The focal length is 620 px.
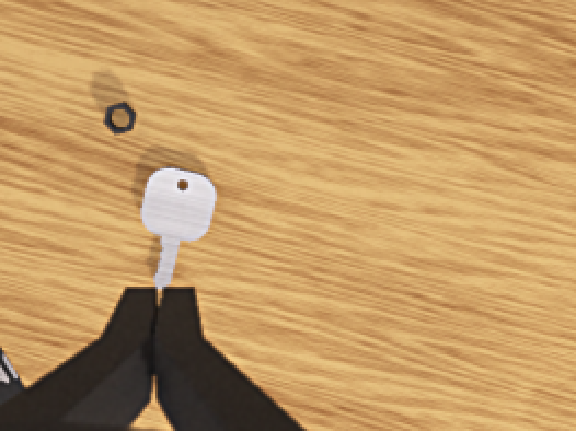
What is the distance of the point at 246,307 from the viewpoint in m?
0.222

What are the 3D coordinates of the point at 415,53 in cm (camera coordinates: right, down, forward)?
(4.0, -5.2, 20.8)

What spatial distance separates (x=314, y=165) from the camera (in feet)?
0.699

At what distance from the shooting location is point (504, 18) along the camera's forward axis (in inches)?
8.25

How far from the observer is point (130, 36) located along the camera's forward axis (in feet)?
0.641

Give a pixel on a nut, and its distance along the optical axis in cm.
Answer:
(108, 119), 19.6 cm

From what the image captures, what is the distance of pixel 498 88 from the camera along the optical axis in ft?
0.704

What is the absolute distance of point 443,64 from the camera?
21.0cm

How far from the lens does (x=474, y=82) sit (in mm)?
213

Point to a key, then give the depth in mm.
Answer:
(176, 213), 208 mm

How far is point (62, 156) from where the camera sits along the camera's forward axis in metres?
0.202
